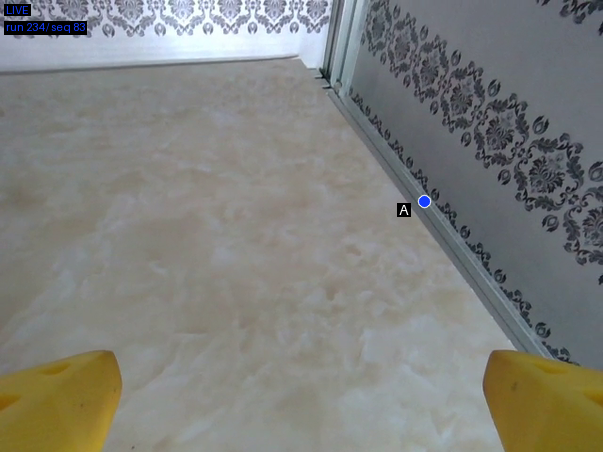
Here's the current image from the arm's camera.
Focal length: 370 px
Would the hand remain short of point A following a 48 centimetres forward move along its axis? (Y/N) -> N
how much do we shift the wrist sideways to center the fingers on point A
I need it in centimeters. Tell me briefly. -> Around 14.1 centimetres right.
